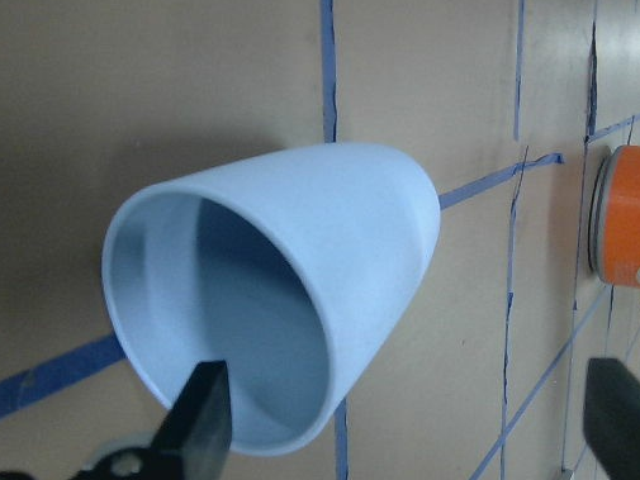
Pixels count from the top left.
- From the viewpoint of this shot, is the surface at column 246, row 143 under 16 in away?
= yes
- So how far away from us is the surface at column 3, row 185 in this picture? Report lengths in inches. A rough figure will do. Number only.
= 6
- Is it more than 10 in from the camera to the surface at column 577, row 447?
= yes
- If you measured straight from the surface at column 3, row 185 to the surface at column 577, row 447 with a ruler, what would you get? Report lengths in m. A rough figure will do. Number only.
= 0.84
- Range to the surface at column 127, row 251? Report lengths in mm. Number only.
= 174
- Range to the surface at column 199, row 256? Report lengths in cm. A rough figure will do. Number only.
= 20
